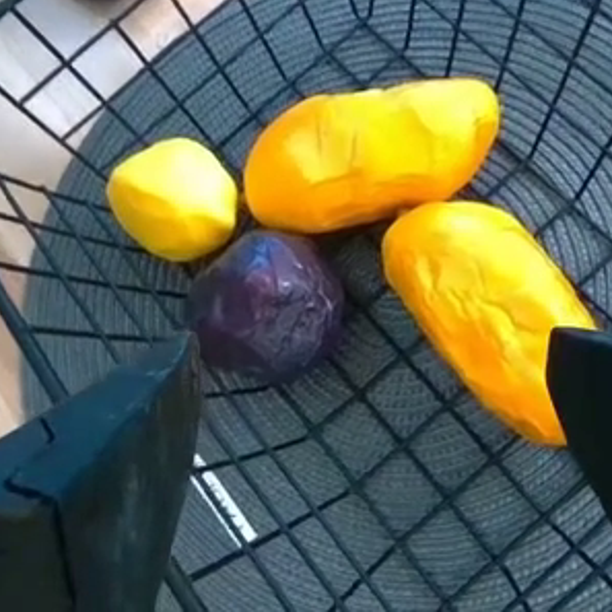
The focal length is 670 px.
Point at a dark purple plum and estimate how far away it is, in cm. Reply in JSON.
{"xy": [264, 306], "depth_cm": 26.2}
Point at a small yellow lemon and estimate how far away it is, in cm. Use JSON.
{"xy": [172, 192], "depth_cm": 29.7}
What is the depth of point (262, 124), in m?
0.350
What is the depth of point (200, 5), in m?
0.386
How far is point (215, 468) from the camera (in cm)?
29.9
